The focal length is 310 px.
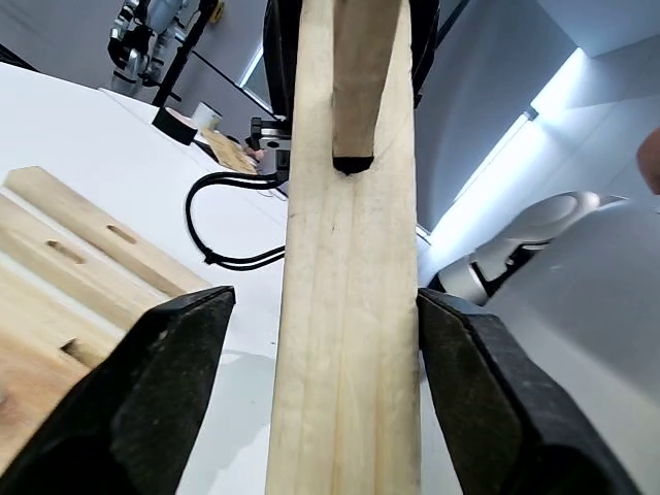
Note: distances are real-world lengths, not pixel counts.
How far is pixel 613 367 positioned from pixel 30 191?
0.49m

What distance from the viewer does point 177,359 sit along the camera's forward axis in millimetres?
68

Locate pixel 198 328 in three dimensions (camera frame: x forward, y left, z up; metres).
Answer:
(0.078, 0.033, -0.015)

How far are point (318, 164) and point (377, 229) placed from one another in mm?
29

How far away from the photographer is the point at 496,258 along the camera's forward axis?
30.5cm

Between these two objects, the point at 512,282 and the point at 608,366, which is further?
the point at 512,282

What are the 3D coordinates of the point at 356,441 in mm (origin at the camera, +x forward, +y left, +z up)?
(81, -7, -45)

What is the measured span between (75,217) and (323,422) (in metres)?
0.34

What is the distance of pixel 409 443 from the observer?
80 millimetres

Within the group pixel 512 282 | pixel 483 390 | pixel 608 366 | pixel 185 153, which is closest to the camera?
pixel 483 390

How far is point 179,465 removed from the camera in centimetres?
7.0

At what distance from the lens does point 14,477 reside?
4.2 cm

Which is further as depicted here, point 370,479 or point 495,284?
point 495,284

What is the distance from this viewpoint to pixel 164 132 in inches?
29.43

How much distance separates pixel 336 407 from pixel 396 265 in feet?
0.14

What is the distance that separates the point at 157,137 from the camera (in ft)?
2.29

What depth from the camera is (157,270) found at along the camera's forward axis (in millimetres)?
322

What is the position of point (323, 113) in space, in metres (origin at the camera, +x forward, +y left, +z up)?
(0.104, 0.003, 0.052)

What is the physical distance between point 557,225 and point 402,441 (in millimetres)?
279

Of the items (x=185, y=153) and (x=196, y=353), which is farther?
(x=185, y=153)

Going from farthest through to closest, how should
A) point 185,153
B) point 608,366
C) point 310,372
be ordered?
1. point 185,153
2. point 608,366
3. point 310,372

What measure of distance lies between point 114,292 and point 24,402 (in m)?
0.12

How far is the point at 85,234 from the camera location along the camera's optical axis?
304 millimetres
